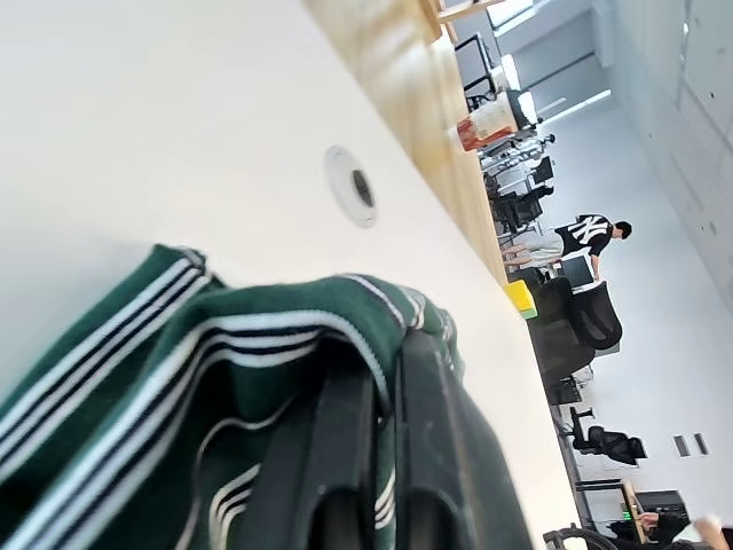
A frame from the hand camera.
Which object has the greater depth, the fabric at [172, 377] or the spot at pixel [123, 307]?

spot at pixel [123, 307]

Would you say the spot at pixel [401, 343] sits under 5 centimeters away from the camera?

No.

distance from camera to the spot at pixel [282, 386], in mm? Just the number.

73

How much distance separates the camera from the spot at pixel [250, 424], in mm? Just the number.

76

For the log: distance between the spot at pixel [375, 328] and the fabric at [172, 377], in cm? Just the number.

4.1

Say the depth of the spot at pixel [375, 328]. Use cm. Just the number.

7.4

